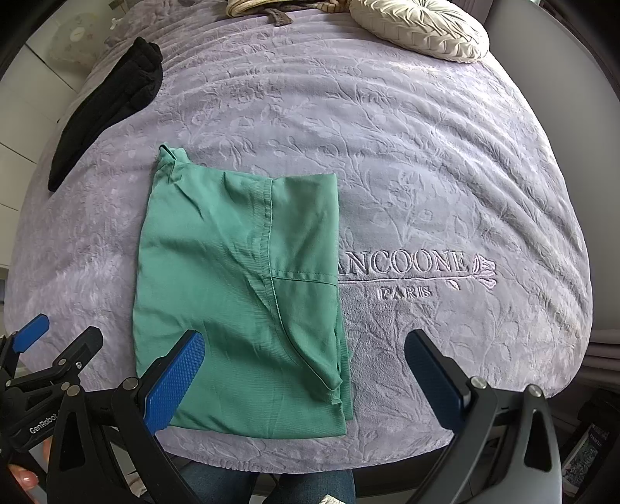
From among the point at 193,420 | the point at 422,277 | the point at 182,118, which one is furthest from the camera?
the point at 182,118

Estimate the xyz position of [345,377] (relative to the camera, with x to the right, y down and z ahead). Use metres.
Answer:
(0.044, 0.118, 0.225)

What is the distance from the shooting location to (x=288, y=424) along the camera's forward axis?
0.195 meters

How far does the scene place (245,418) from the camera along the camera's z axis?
0.199 metres

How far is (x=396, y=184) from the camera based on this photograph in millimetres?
279

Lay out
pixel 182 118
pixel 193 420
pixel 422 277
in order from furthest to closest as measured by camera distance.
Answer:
pixel 182 118
pixel 422 277
pixel 193 420

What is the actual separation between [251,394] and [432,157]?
0.375m

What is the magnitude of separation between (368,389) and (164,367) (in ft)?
0.712

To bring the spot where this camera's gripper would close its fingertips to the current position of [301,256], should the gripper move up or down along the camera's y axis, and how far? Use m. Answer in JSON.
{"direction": "up", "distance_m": 0.043}

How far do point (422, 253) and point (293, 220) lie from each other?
15.7 centimetres

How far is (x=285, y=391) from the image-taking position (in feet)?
0.670

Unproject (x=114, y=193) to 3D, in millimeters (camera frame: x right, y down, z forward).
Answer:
(-349, -129, 322)

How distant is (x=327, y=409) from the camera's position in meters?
0.198

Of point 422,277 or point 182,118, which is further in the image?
point 182,118

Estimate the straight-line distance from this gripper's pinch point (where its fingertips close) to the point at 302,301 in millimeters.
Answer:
86

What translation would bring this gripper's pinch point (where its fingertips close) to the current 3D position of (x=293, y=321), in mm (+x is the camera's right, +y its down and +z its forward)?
(-10, 17, 82)

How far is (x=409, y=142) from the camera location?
0.944 ft

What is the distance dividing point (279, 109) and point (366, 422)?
44.0 centimetres

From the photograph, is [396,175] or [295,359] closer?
[295,359]

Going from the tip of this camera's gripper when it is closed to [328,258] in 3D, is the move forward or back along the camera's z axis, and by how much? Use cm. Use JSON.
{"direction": "forward", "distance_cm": 9.2}

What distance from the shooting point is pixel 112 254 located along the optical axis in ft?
1.012

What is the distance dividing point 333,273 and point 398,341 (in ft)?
0.348

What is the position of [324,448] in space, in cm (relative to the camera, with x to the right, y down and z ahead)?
(2.4, 21.5, 21.4)

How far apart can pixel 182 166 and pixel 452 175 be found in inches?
14.78

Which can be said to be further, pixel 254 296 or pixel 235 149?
pixel 235 149

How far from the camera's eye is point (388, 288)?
0.833 feet

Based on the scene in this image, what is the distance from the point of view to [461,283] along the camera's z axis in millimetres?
242
